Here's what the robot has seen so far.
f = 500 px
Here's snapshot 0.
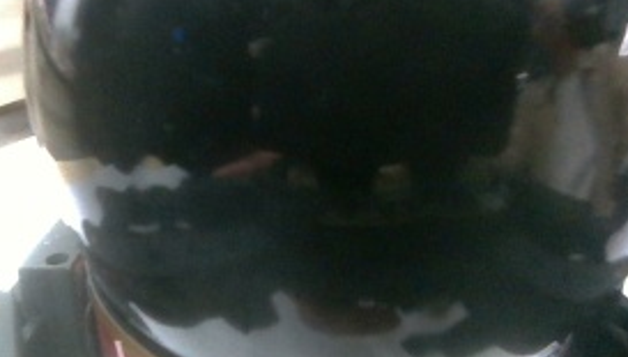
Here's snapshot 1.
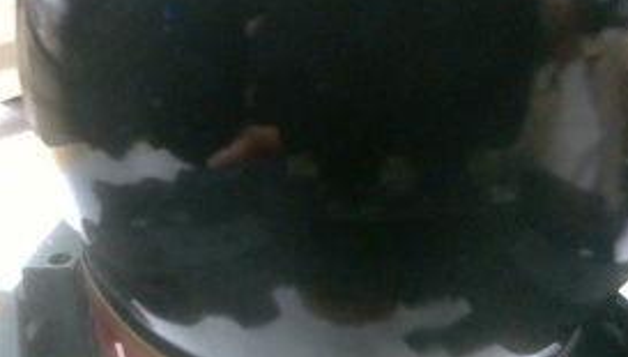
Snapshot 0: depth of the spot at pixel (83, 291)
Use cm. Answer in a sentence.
Along the camera's viewing axis, the spot at pixel (83, 291) is 7.8 centimetres out.
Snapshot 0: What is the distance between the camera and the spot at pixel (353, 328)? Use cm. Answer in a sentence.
From where the picture was taken, the spot at pixel (353, 328) is about 5.7 centimetres away.
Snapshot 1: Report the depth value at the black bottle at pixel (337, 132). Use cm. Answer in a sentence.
The camera is separated from the black bottle at pixel (337, 132) by 4.6 centimetres.
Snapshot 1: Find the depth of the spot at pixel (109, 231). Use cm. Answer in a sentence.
The range from the camera to the spot at pixel (109, 231) is 5.9 centimetres.
